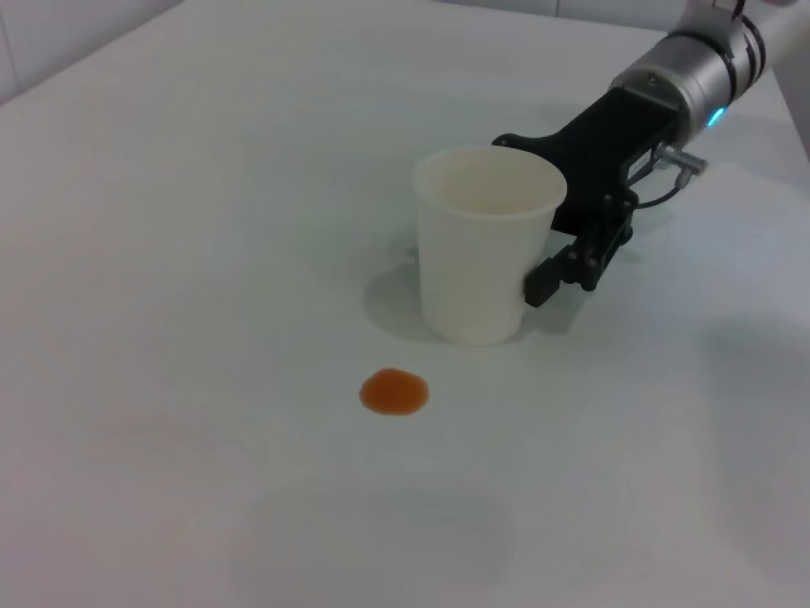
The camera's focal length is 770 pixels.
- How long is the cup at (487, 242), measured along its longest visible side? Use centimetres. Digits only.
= 9.9
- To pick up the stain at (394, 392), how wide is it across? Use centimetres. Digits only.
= 3.2
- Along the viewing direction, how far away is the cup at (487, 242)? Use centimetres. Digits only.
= 35.1
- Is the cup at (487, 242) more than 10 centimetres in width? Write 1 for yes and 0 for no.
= 0
